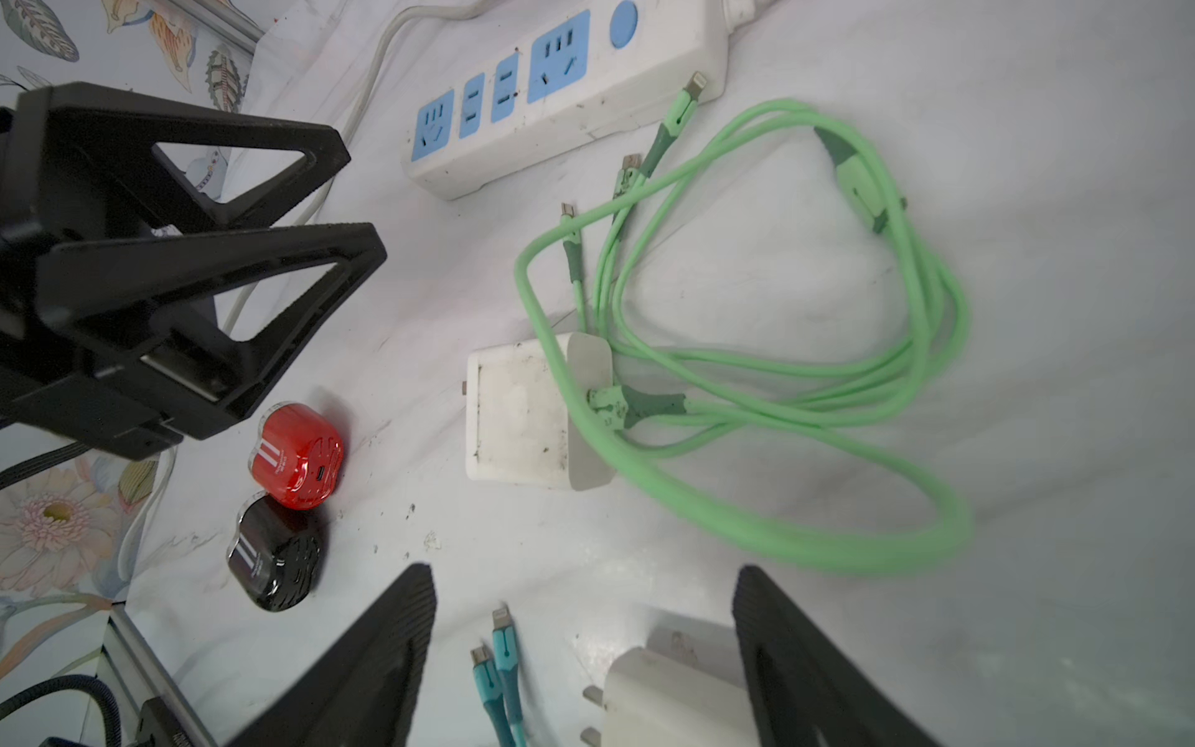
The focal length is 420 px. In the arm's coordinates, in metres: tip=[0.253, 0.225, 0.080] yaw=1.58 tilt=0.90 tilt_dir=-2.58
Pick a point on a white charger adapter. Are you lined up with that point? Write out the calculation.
White charger adapter: pixel (524, 444)
Going straight down, the gripper lands at: (692, 553)
Gap right in the picture ~ -0.049 m
Gap up in the picture ~ 0.035 m
Picture right, in the arm's axes = (cos(yaw), sin(yaw)) = (cos(1.58), sin(1.58)) = (-0.009, 1.000)
Picture up, in the arm's axes = (-sin(yaw), cos(yaw)) = (-1.000, -0.009)
Move = gap right * picture right + gap up * picture up = -0.049 * (-0.009, 1.000) + 0.035 * (-1.000, -0.009) = (-0.035, -0.049) m
Goal = tip + move = (0.253, 0.225) + (-0.035, -0.049) = (0.218, 0.176) m
Length of the move = sqrt((-0.035)**2 + (-0.049)**2) = 0.060 m
Lined up (within 0.02 m)? 0.060 >= 0.02, so no
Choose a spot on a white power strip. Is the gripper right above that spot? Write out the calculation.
White power strip: pixel (591, 76)
Going straight down, the gripper lands at: (692, 553)
Gap right in the picture ~ -0.021 m
Gap up in the picture ~ 0.182 m
Picture right, in the arm's axes = (cos(yaw), sin(yaw)) = (cos(1.58), sin(1.58)) = (-0.009, 1.000)
Picture up, in the arm's axes = (-sin(yaw), cos(yaw)) = (-1.000, -0.009)
Move = gap right * picture right + gap up * picture up = -0.021 * (-0.009, 1.000) + 0.182 * (-1.000, -0.009) = (-0.182, -0.023) m
Goal = tip + move = (0.253, 0.225) + (-0.182, -0.023) = (0.071, 0.202) m
Length of the move = sqrt((-0.182)**2 + (-0.023)**2) = 0.183 m
Lined up (within 0.02 m)? 0.183 >= 0.02, so no
